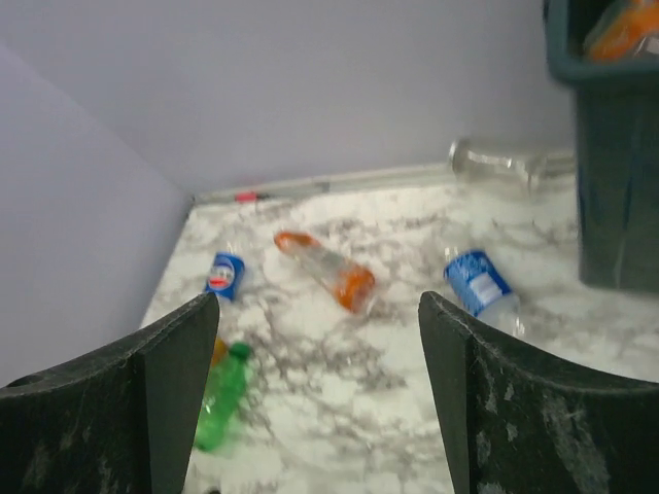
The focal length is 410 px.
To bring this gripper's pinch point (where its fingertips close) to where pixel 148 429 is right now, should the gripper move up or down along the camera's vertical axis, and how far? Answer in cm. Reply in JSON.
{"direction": "down", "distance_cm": 2.3}

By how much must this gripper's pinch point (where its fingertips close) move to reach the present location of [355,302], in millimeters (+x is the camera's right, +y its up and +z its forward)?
(38, -54, 425)

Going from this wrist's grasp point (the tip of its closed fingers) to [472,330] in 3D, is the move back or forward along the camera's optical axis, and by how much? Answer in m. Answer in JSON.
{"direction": "back", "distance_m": 0.047}

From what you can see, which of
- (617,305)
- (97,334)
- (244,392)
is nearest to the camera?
(617,305)

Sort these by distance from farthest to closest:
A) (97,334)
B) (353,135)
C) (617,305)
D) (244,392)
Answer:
(97,334) → (353,135) → (244,392) → (617,305)

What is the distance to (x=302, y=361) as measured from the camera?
599 mm

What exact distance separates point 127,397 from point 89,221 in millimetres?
794

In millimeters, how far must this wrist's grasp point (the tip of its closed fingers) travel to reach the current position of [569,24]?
247

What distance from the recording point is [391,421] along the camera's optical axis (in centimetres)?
50.2

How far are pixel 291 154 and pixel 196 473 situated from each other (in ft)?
1.79

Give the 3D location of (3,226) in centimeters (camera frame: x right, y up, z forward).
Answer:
(-52.4, 3.7, 63.4)

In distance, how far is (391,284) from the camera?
0.60m

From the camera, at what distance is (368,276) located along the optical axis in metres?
0.58

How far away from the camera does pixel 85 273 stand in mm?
746

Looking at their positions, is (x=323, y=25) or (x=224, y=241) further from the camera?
(x=224, y=241)

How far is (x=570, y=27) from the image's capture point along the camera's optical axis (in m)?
0.25

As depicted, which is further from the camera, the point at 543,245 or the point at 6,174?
the point at 6,174

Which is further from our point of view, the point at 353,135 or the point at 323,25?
the point at 353,135

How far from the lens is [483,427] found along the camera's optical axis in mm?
87

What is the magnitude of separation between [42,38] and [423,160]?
646mm

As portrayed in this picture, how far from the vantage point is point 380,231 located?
0.66 m

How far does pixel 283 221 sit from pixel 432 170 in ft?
0.94

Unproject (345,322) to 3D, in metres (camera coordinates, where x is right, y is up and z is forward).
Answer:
(0.019, -0.108, 0.601)

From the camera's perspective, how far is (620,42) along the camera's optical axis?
0.28m

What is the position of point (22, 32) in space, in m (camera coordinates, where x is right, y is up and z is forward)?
(-0.493, 0.346, 0.634)

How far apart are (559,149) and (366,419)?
18.56 inches

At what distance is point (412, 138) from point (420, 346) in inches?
12.82
